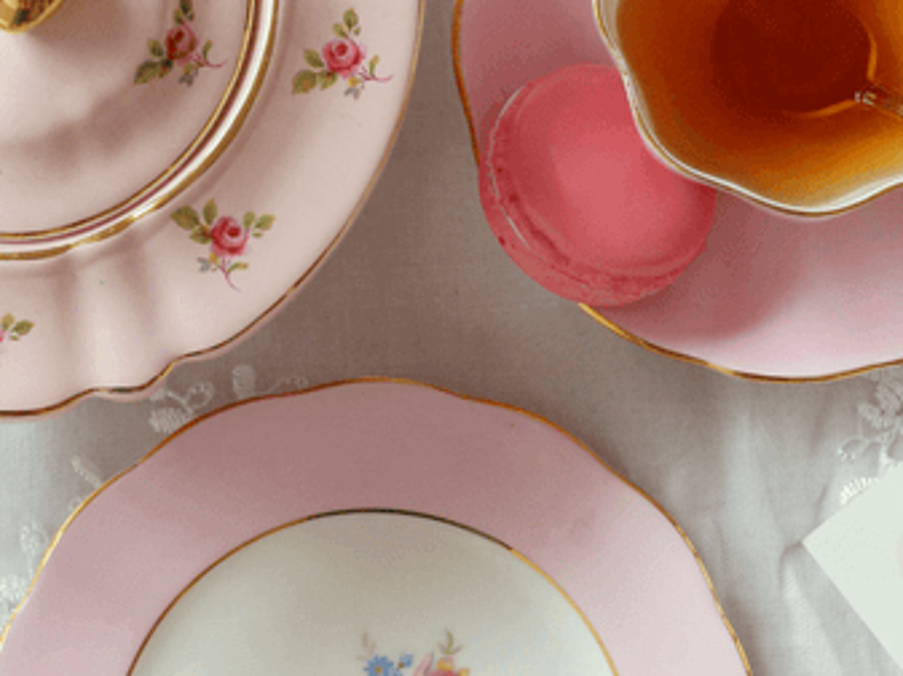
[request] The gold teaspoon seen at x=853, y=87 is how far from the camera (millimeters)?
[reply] Around 306 mm
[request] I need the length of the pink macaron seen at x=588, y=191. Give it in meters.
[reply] Around 0.049 m
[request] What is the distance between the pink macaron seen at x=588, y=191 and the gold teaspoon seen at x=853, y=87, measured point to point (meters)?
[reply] Around 0.059 m
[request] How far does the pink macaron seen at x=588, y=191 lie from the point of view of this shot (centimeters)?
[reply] Around 30.3 cm
